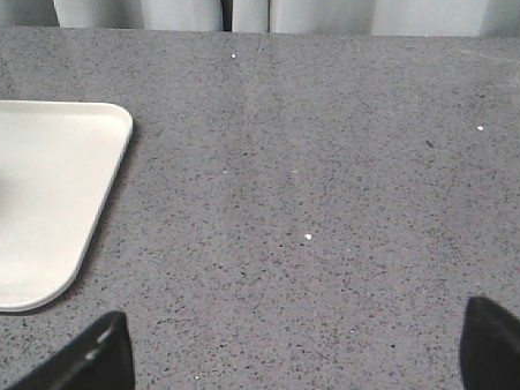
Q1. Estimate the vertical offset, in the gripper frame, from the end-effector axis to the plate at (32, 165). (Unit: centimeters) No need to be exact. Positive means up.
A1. -8

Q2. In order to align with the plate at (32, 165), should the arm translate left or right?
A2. left

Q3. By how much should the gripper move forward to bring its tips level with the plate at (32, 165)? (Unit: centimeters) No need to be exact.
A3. 35

